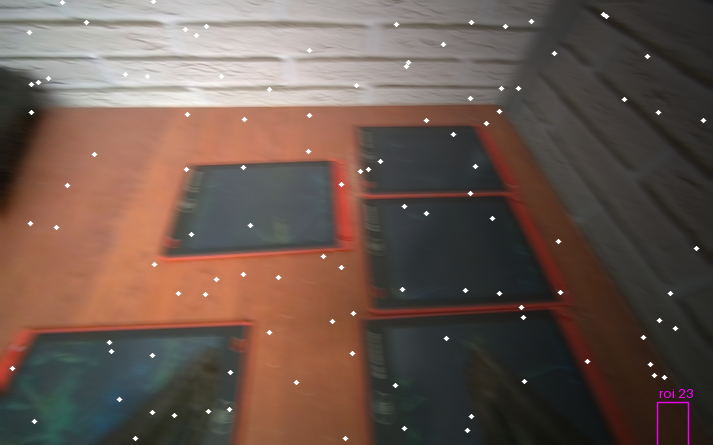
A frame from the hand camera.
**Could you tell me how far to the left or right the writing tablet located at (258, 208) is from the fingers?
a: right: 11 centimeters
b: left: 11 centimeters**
b

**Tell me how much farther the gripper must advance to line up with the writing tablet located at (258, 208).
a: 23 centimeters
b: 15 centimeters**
a

